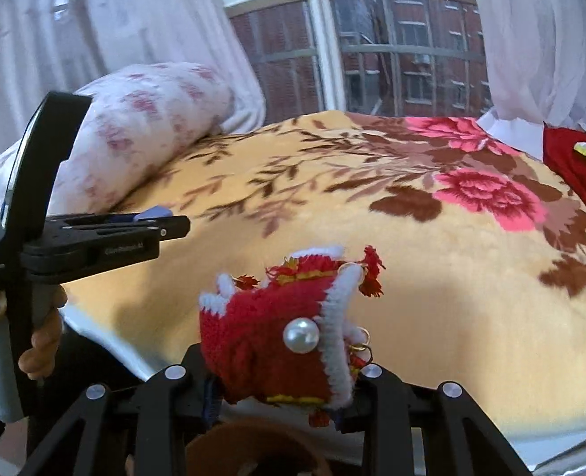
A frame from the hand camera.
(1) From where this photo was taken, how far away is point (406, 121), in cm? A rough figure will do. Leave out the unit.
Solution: 64
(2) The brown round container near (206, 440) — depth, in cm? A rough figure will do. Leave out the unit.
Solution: 32
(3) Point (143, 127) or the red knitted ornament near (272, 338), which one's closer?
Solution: red knitted ornament near (272, 338)
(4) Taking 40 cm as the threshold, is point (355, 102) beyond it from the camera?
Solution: yes
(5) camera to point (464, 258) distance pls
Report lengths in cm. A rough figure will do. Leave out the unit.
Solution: 23
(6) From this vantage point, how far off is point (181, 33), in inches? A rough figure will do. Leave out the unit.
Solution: 24
